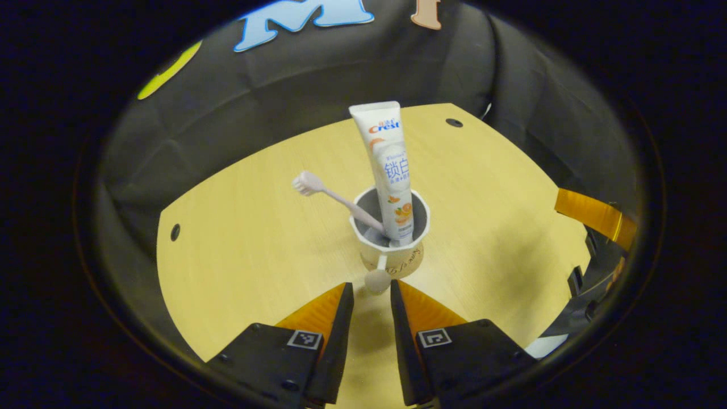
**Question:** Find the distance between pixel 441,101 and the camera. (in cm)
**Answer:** Approx. 60.7 cm

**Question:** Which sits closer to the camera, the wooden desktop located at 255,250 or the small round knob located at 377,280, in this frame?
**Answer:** The small round knob

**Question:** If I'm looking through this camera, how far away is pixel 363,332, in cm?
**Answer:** Approx. 19.9 cm

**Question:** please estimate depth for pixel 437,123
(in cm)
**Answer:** Approx. 45.7 cm

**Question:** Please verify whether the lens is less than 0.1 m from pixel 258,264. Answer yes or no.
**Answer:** No

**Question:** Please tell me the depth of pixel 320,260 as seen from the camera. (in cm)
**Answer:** Approx. 26.6 cm

